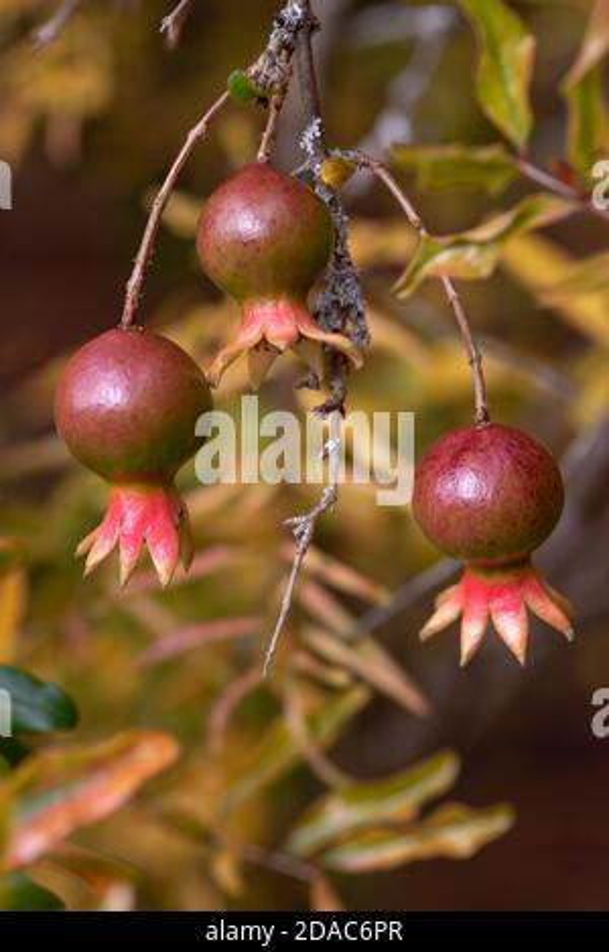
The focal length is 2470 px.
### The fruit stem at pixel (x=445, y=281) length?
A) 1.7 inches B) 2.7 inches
B

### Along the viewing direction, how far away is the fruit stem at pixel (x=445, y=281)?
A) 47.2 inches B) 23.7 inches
B

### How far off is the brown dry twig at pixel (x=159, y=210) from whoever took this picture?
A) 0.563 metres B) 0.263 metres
A

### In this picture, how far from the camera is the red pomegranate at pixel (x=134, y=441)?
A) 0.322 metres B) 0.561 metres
B

